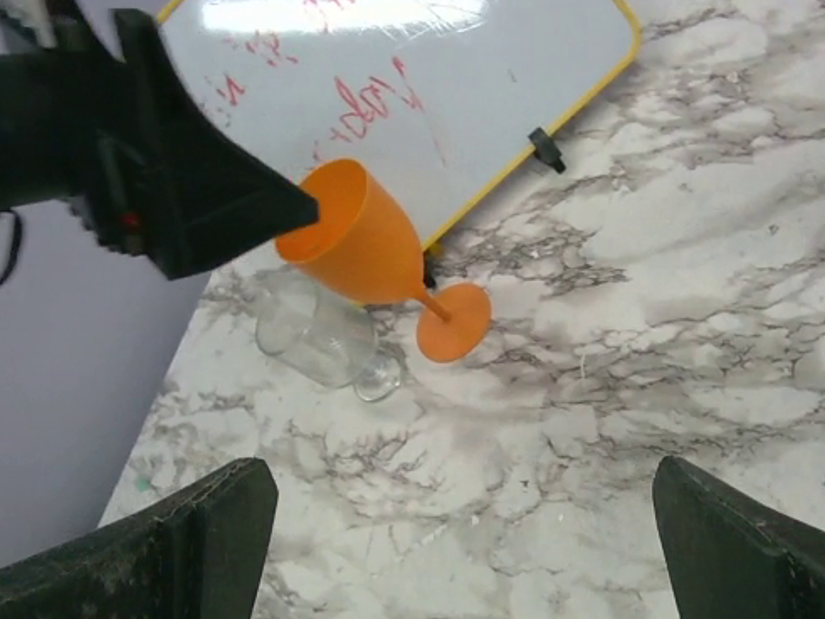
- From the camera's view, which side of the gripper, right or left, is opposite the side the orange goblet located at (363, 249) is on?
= right
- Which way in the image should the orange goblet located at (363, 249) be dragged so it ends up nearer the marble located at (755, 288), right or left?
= right
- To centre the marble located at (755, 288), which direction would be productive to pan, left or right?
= right
